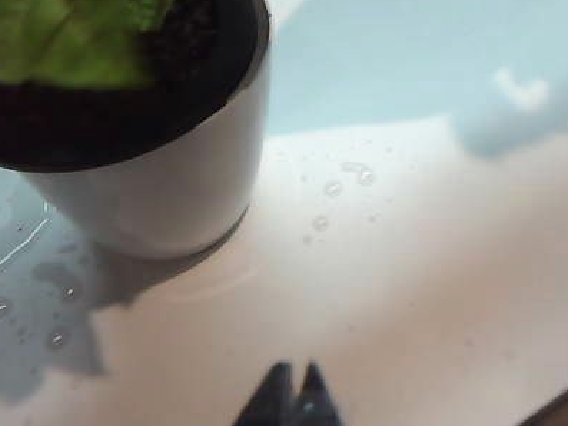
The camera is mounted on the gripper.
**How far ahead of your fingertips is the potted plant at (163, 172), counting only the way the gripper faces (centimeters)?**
15.0 cm ahead.

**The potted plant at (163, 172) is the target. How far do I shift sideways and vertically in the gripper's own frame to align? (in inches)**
Move the gripper 2.8 in left and 2.3 in down.

